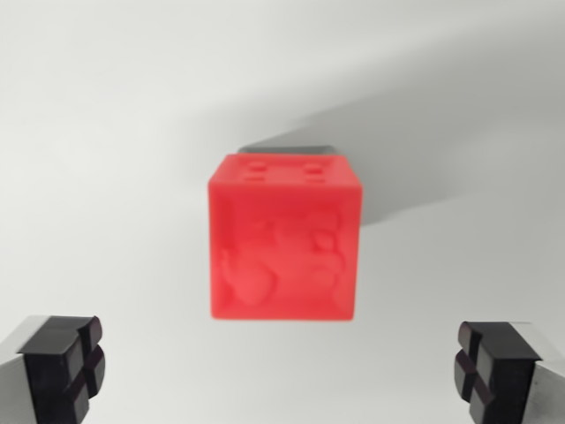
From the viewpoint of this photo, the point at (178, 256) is 27cm away.
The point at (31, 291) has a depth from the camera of 28cm.
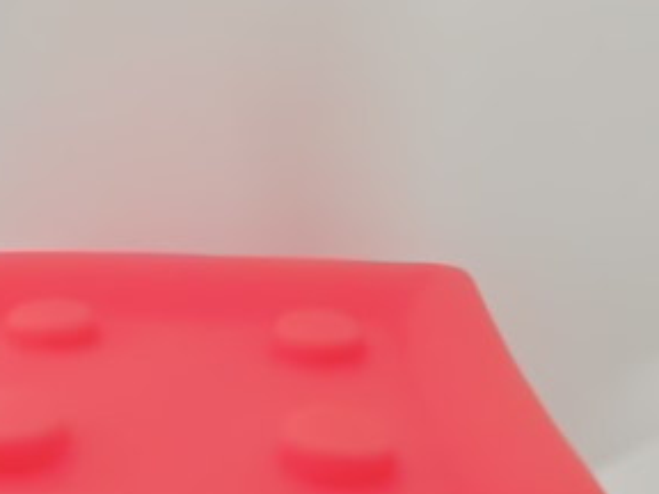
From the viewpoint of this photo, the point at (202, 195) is 13cm away.
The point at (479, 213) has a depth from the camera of 13cm.
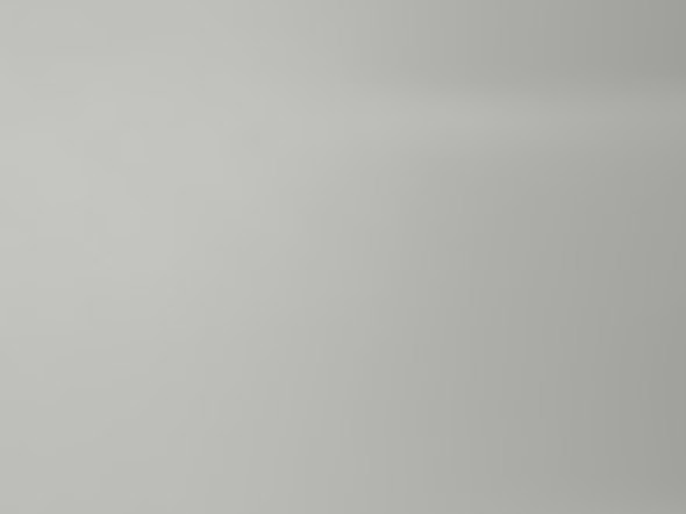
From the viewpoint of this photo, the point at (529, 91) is 41cm away.
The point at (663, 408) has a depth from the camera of 42cm.
